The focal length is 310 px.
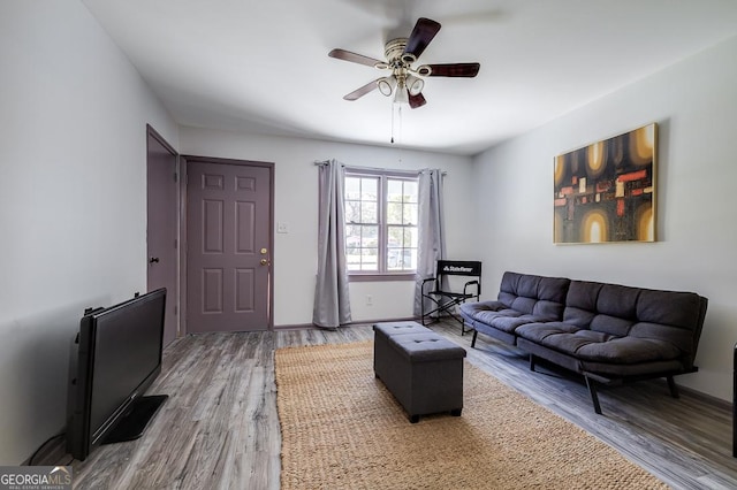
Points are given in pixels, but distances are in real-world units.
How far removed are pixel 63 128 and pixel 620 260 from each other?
165 inches

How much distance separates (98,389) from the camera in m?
1.47

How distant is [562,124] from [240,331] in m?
4.53

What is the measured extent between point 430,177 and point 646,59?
2.62 metres

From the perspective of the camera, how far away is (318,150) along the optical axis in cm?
429

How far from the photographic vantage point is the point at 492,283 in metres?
4.55

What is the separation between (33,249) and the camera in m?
1.48

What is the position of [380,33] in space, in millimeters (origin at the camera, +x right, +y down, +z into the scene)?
(82, -1433, 2115)

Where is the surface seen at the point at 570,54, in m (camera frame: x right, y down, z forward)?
(1.51, -1.42, 2.33)

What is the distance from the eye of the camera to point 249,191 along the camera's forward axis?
13.2 feet

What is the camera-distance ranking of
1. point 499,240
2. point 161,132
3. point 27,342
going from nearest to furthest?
point 27,342 < point 161,132 < point 499,240

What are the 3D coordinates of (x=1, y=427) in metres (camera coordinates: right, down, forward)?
(-1.57, 0.78, 1.34)

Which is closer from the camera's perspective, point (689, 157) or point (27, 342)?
point (27, 342)

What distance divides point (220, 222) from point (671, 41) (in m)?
4.49

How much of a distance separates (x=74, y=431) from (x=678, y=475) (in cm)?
282

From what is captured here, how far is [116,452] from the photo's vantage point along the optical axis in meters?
1.66

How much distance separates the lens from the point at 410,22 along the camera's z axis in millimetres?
2010

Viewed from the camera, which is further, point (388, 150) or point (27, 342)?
point (388, 150)

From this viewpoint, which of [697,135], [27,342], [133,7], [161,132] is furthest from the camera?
[161,132]

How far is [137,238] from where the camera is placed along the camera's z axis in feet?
8.68

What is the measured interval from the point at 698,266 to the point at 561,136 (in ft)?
5.93

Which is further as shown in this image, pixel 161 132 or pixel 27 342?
pixel 161 132

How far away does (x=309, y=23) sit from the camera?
2033 mm
